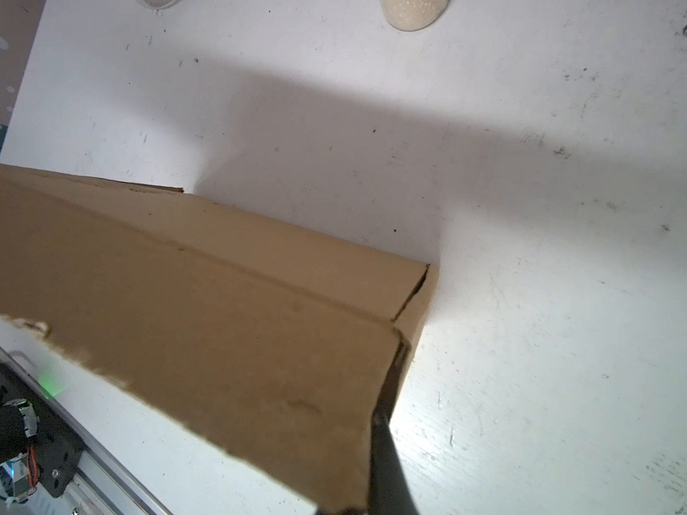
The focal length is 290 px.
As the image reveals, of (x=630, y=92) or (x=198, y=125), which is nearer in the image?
(x=630, y=92)

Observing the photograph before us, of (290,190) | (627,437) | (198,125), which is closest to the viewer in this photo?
(627,437)

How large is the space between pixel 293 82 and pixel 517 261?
26.9 cm

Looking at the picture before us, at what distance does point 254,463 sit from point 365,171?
23.8cm

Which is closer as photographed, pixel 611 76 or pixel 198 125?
pixel 611 76

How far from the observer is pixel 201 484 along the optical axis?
1.062 feet

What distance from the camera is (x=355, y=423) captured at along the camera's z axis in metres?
0.076

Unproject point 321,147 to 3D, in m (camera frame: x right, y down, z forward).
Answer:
(-0.020, -0.101, 0.287)

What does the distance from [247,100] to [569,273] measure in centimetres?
34.3

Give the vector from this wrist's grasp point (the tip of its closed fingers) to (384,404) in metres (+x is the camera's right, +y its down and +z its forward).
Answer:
(0.005, -0.010, -0.013)

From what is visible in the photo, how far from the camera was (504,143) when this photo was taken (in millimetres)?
226

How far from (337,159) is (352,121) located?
3.7cm

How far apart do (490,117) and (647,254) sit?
0.487 feet

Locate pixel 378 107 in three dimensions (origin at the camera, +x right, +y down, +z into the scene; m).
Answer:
(0.033, -0.131, 0.267)

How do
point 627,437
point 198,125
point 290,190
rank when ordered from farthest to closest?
point 198,125 → point 290,190 → point 627,437

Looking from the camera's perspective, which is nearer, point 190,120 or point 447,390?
point 447,390

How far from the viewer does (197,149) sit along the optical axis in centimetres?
34.4

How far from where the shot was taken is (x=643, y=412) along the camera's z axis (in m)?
0.187

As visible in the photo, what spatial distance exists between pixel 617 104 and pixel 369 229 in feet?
0.688

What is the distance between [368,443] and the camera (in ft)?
0.246

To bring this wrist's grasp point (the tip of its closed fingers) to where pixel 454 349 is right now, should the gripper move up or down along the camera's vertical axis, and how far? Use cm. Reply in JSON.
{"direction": "down", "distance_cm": 2.2}

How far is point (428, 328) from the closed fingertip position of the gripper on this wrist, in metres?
0.163

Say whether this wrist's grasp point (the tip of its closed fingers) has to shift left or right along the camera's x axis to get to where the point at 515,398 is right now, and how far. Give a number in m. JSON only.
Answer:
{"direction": "right", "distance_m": 0.128}

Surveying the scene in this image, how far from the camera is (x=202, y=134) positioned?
343 millimetres

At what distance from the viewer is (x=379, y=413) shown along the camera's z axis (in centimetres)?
8.0

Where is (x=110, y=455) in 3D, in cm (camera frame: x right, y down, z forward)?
(-27.7, 22.3, 37.4)

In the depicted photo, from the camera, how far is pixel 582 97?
8.14 inches
